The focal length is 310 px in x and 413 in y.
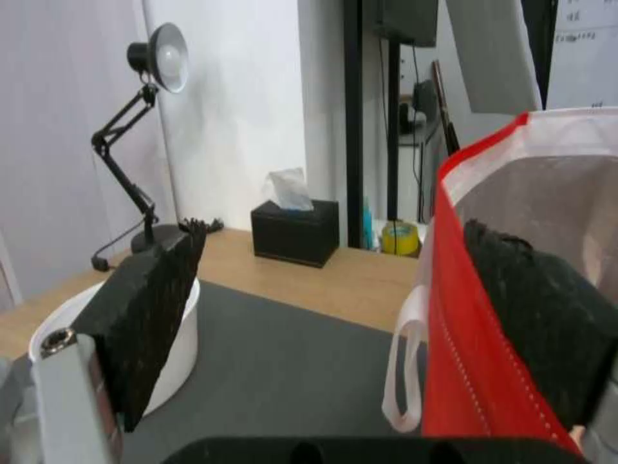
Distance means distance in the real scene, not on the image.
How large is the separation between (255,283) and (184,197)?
52.1 centimetres

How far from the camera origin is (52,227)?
1065 millimetres

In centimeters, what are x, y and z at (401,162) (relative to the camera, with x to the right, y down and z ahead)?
(53.7, -31.0, 182.6)

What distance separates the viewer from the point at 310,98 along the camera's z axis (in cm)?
85.7

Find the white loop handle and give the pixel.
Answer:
[403,360]

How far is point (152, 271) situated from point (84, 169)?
4.303 ft

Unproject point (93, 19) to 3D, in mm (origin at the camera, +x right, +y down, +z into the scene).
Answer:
(-699, -519, 1004)

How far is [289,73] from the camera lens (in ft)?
2.672

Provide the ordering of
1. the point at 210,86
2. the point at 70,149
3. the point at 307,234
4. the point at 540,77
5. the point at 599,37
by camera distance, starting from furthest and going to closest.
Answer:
the point at 599,37 > the point at 540,77 > the point at 70,149 > the point at 210,86 > the point at 307,234

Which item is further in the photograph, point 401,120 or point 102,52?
point 401,120

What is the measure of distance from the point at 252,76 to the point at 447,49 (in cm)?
222.7

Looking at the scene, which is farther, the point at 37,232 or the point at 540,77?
the point at 540,77

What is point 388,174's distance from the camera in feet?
4.745

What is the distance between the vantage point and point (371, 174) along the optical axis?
4.460 feet

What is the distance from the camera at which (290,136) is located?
0.861 metres

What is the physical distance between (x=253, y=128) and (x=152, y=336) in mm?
865

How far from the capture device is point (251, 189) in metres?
0.966

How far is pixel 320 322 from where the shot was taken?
0.597 meters
